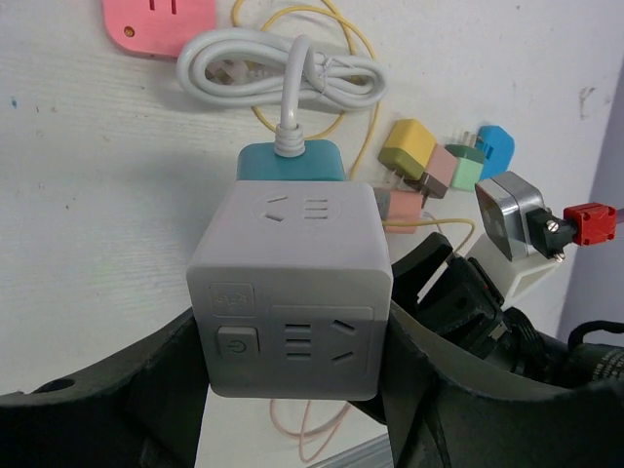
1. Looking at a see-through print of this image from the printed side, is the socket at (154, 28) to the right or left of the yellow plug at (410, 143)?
left
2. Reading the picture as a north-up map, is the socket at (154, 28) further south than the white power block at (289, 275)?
no
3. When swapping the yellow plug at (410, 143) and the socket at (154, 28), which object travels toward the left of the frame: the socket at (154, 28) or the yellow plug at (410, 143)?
the yellow plug
